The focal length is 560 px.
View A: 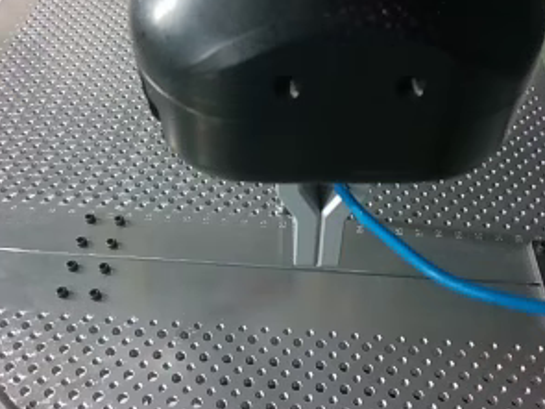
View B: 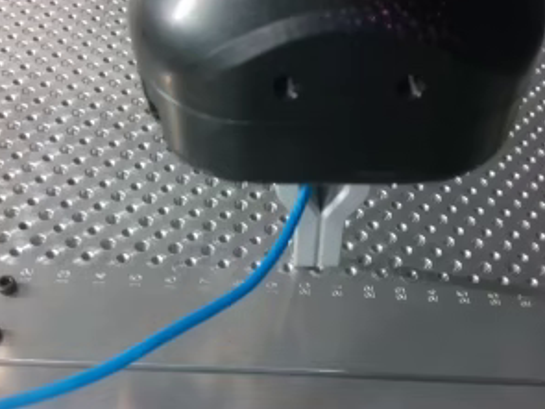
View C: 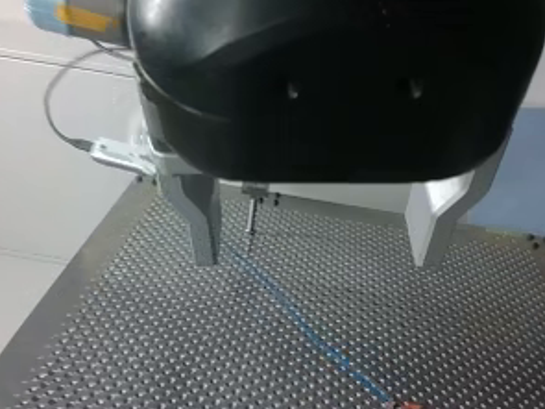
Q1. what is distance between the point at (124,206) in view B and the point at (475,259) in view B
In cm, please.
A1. About 23.2 centimetres apart.

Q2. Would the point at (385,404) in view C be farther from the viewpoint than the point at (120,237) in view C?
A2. no

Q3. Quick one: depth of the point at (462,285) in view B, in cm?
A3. It's roughly 35.3 centimetres from the lens.

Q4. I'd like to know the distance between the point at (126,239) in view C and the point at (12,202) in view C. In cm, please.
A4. Straight line: 106.1 centimetres.

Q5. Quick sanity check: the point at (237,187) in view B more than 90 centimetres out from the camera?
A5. no

